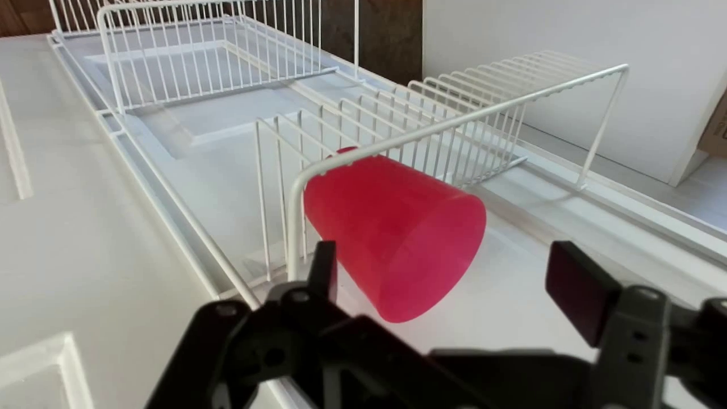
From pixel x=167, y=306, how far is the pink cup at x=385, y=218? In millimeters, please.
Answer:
~155 mm
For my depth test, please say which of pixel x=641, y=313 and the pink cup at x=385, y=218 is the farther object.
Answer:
the pink cup at x=385, y=218
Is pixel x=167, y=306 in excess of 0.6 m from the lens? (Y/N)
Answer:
N
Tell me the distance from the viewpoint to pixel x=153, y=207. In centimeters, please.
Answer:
~33.7 cm
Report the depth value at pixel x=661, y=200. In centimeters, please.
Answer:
~78.9 cm
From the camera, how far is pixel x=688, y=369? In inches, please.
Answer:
~4.5 in
